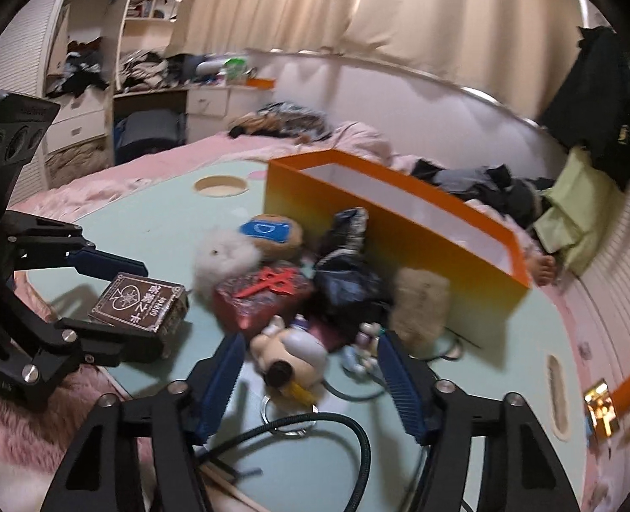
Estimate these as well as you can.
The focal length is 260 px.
Prompt: Please tell me the depth of point column 495, row 326 as seen from the camera. Measure in metres. Digits only.
Response: 0.153

Prompt: Which one is more distant from the lens: the small doll keychain at pixel column 294, row 358 or point column 431, row 85?
Response: point column 431, row 85

Prompt: From where this photo was taken, how far away is point column 133, row 270? Measure in metres. Digits only.
Response: 0.133

